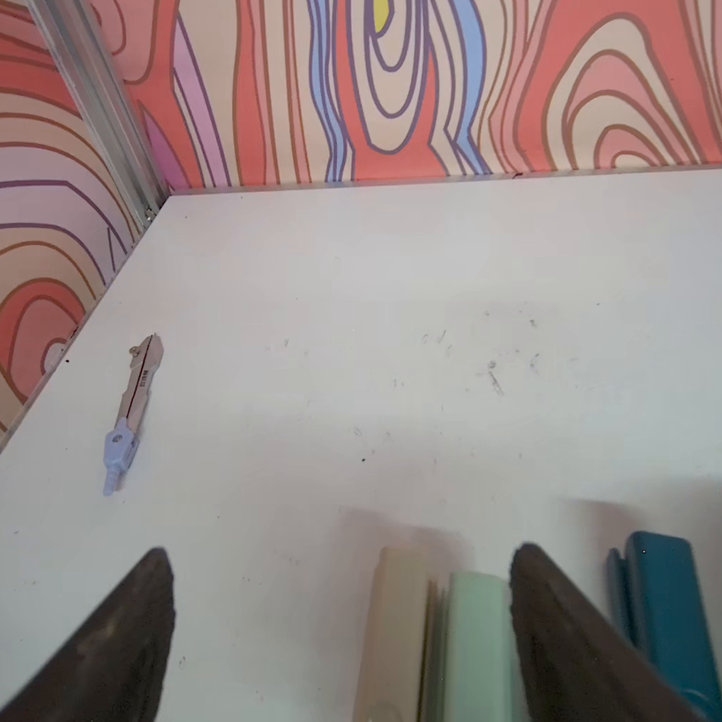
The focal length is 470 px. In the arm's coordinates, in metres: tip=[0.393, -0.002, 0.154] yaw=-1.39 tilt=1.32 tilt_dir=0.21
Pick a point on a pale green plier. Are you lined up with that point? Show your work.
Pale green plier: pixel (475, 641)
Spot straight below the gripper: (368, 703)
Offset right in the picture ≈ 0.038 m
Offset up in the picture ≈ 0.014 m
Picture right, in the arm's axes = (cos(yaw), sin(yaw)) = (cos(-1.39), sin(-1.39)) = (0.180, -0.984)
Picture up, in the arm's axes = (-sin(yaw), cos(yaw)) = (0.984, 0.180)
Move = offset right × picture right + offset up × picture up = 0.038 × (0.180, -0.984) + 0.014 × (0.984, 0.180) = (0.021, -0.035) m
Target = tip + move = (0.393, -0.002) + (0.021, -0.035) = (0.414, -0.037) m
Length of the move = √(0.021² + (-0.035)²) = 0.041 m
Lined up (within 0.02 m)? 0.041 ≥ 0.02, so no
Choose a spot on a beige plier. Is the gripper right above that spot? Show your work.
Beige plier: pixel (396, 626)
Spot straight below the gripper: (368, 703)
Offset right in the picture ≈ 0.012 m
Offset up in the picture ≈ 0.020 m
Picture right, in the arm's axes = (cos(yaw), sin(yaw)) = (cos(-1.39), sin(-1.39)) = (0.180, -0.984)
Picture up, in the arm's axes = (-sin(yaw), cos(yaw)) = (0.984, 0.180)
Move = offset right × picture right + offset up × picture up = 0.012 × (0.180, -0.984) + 0.020 × (0.984, 0.180) = (0.022, -0.008) m
Target = tip + move = (0.393, -0.002) + (0.022, -0.008) = (0.415, -0.010) m
Length of the move = √(0.022² + (-0.008)²) = 0.023 m
Lined up (within 0.02 m)? 0.023 ≥ 0.02, so no
